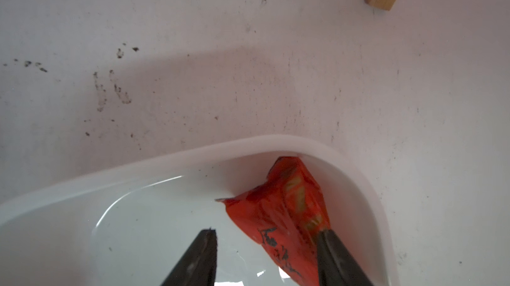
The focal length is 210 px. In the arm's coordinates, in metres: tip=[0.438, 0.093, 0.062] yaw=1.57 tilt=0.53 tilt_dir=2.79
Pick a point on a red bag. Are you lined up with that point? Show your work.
Red bag: at (280, 213)
Spot straight below the gripper: (269, 231)
Offset right in the image ≈ 0.004 m
Offset up in the image ≈ 0.009 m
Image right, in the arm's axes = (cos(yaw), sin(yaw)) = (cos(1.57), sin(1.57)) = (0.001, 1.000)
Image up, in the arm's axes = (-sin(yaw), cos(yaw)) = (-1.000, 0.001)
Move = offset right * image right + offset up * image up = 0.004 * (0.001, 1.000) + 0.009 * (-1.000, 0.001) = (-0.009, 0.004) m
Goal = tip + move = (0.438, 0.093) + (-0.009, 0.004) = (0.429, 0.097) m
Distance to move = sqrt((-0.009)^2 + 0.004^2) = 0.010 m
Lined up (within 0.02 m)? 0.010 < 0.02, so yes
